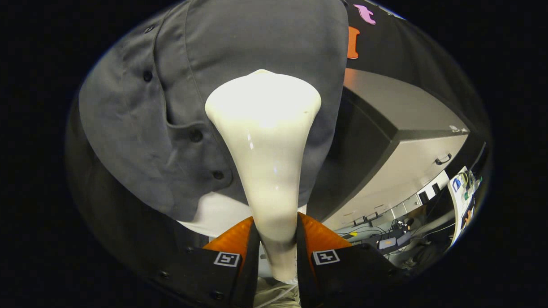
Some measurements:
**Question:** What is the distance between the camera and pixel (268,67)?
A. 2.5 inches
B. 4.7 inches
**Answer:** B.

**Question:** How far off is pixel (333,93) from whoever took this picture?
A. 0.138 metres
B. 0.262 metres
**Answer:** A.

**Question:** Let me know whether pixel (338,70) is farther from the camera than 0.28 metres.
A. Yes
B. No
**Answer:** B.

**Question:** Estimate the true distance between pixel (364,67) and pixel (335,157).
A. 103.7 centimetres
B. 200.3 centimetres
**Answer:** A.

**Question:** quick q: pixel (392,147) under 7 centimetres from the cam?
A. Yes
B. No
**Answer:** B.

